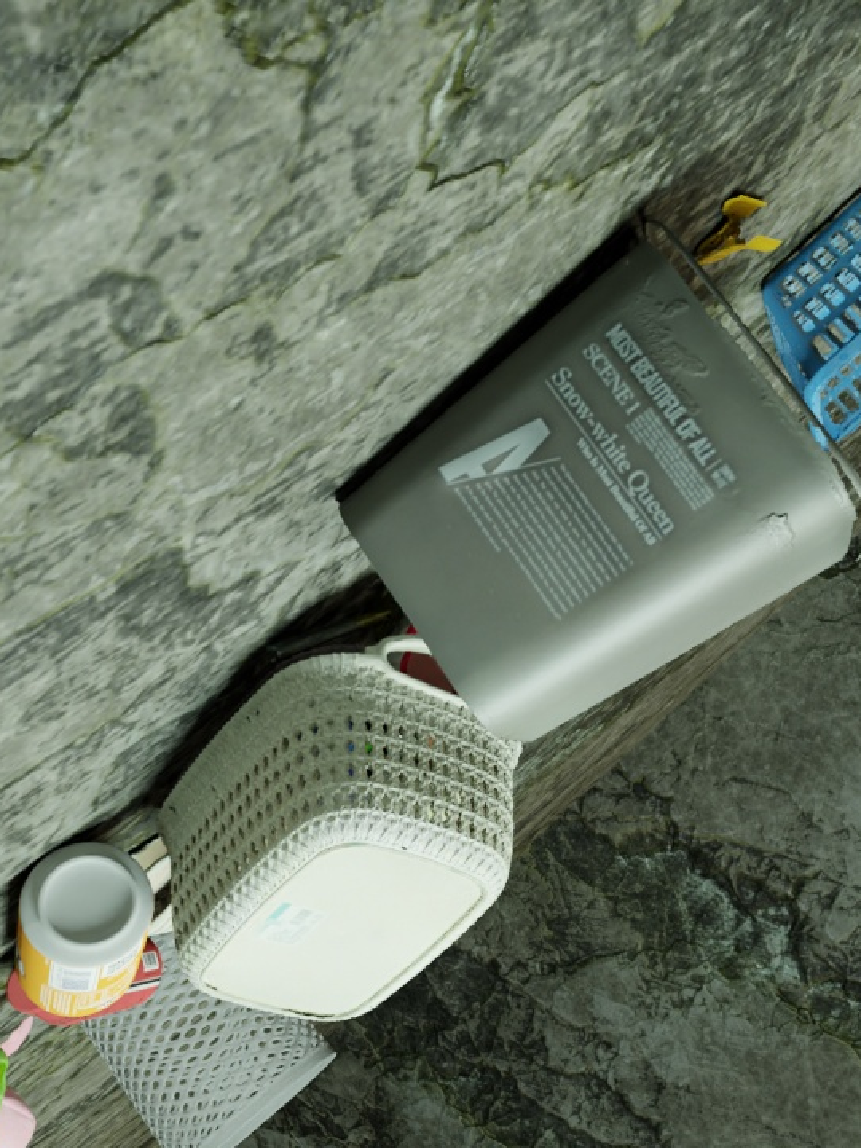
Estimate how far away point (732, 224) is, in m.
0.820
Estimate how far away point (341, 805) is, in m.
0.840
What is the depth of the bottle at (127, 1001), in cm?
107.5
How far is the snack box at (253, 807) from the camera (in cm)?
106.4
